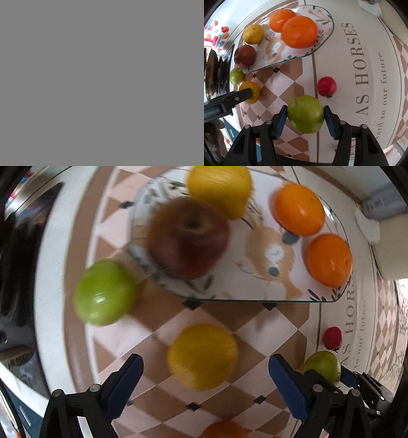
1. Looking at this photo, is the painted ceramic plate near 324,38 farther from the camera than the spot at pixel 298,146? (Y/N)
N
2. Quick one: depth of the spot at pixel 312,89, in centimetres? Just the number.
14.2
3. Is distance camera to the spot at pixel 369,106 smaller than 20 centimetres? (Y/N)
Y
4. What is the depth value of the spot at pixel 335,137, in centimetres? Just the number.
5.9
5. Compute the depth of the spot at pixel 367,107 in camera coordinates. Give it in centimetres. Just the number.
11.2
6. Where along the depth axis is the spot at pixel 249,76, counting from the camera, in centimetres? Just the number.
19.5
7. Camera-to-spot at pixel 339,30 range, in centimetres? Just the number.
12.2
